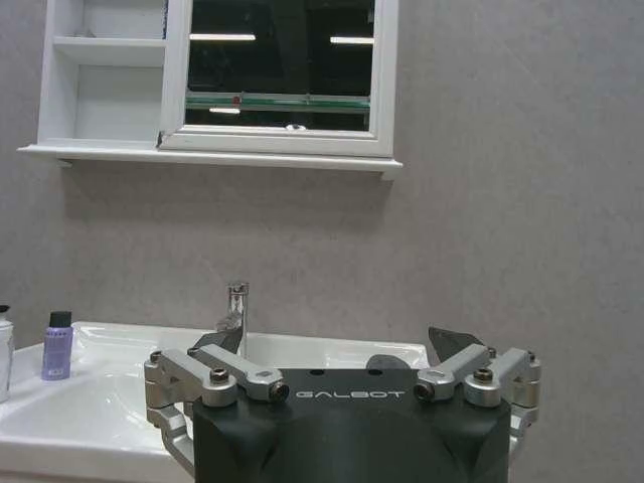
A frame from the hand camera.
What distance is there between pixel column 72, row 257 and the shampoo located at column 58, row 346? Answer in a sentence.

Measured in 3D, the distance from pixel column 72, row 257 to the shampoo located at column 58, row 346 is 11.3 inches.

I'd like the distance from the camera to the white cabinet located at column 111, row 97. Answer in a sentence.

The white cabinet located at column 111, row 97 lies at roughly 36.3 inches from the camera.

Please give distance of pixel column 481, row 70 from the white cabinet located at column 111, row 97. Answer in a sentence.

The distance from pixel column 481, row 70 to the white cabinet located at column 111, row 97 is 33.9 inches.

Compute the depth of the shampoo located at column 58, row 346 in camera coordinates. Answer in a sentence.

The shampoo located at column 58, row 346 appears at a camera distance of 27.8 inches.

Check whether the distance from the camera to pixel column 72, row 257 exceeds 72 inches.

no

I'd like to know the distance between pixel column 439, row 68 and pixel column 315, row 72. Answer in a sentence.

Measured point to point, pixel column 439, row 68 and pixel column 315, row 72 are 11.4 inches apart.

